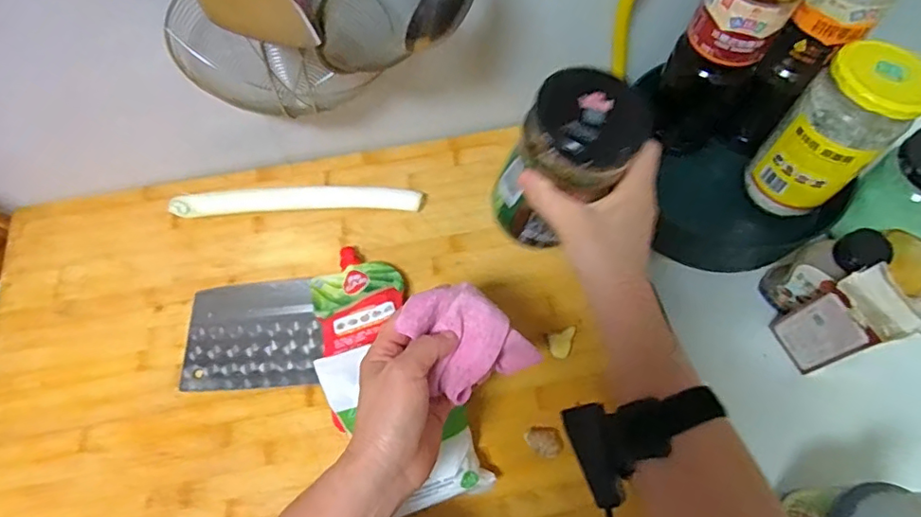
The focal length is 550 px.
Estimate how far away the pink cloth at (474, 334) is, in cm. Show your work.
Edge pixels: (411, 296), (468, 399)
Actual size ≈ 9.0 cm
Size in the image = sqrt((468 - 411)^2 + (399 - 296)^2) = 118 px
Distance from the camera = focal length * actual size / size in the image = 550 * 9.0 / 118 = 41.9 cm
